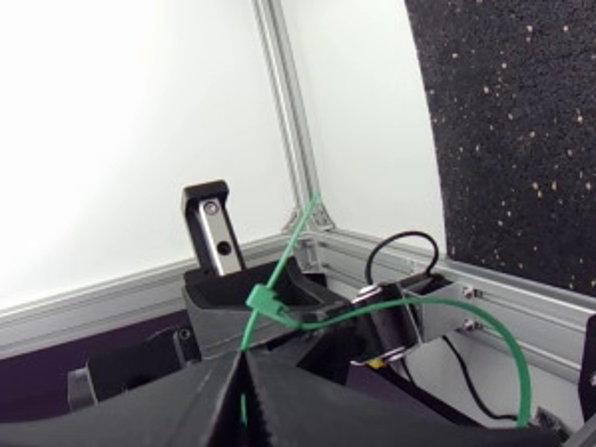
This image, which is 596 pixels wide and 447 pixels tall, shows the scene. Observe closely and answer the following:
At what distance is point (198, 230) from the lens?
20.3 centimetres

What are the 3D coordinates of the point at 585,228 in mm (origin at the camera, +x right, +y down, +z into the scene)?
(258, 2, 347)

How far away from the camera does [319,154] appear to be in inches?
31.93

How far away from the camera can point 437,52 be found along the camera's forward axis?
0.46 metres

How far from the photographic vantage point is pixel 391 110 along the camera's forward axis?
586 mm

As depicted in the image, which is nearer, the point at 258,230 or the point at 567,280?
the point at 567,280

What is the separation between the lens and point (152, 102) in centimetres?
74.4

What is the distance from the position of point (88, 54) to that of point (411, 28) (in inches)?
21.09

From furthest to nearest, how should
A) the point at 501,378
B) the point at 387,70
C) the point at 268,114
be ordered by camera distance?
the point at 268,114
the point at 387,70
the point at 501,378

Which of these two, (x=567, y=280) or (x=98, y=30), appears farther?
(x=98, y=30)

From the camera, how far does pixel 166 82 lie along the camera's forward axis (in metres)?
0.75

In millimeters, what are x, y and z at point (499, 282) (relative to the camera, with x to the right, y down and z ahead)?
(220, 61, 456)

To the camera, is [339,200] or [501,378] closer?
[501,378]

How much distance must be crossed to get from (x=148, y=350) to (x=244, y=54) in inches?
28.41

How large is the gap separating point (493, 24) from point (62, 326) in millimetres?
755

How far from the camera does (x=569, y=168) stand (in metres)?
0.35

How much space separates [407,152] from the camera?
0.58m

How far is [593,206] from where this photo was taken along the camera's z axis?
33.5 cm

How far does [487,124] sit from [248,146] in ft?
1.61

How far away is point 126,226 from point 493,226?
0.58m

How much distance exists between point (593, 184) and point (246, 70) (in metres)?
0.64

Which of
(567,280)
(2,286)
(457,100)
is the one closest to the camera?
(567,280)

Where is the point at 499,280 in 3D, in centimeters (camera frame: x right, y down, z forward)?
(22.0, 5.9, 45.7)
